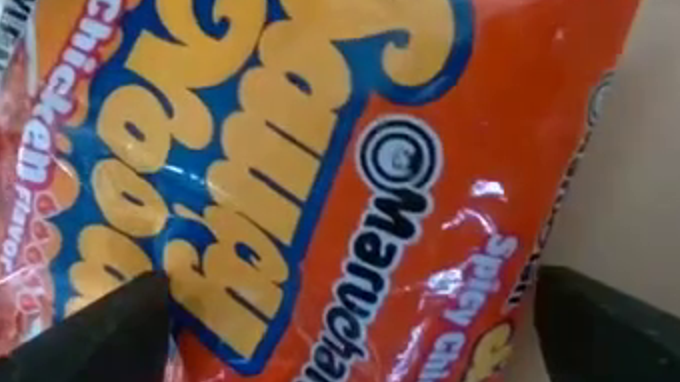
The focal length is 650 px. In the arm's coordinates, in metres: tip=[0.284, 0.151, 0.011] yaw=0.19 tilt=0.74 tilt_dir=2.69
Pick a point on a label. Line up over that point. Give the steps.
Label: pixel (297, 131)
Going straight down, the gripper lands at: (354, 295)
Error right in the picture ≈ 0.004 m
Error up in the picture ≈ 0.025 m
Picture right, in the arm's axes = (cos(yaw), sin(yaw)) = (cos(0.19), sin(0.19)) = (0.982, 0.189)
Picture up, in the arm's axes = (-sin(yaw), cos(yaw)) = (-0.189, 0.982)
Move = error right × picture right + error up × picture up = 0.004 × (0.982, 0.189) + 0.025 × (-0.189, 0.982) = (-0.001, 0.025) m
Goal = tip + move = (0.284, 0.151) + (-0.001, 0.025) = (0.283, 0.176) m
Length of the move = √((-0.001)² + 0.025²) = 0.025 m
Lined up before the move (within 0.02 m)? 0.025 ≥ 0.02, so no
